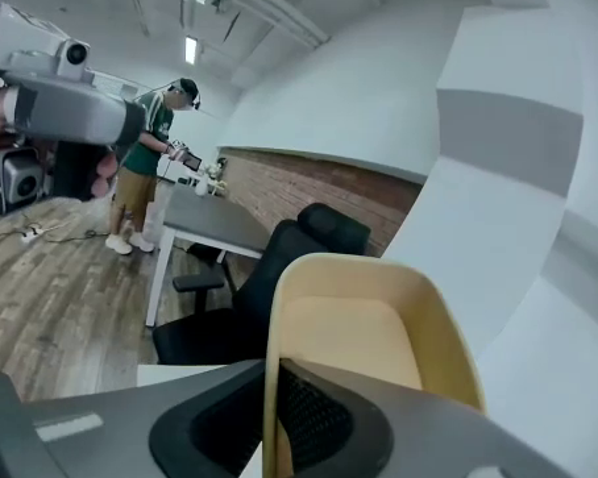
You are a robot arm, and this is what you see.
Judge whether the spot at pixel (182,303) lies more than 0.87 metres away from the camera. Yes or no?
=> Yes.
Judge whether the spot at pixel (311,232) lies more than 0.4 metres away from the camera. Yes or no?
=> Yes.
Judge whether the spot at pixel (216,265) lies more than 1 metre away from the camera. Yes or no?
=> Yes.
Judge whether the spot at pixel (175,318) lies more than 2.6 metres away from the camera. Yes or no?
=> No.
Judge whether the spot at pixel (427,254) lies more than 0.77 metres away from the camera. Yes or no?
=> No.
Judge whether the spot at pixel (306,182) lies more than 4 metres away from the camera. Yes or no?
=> No.
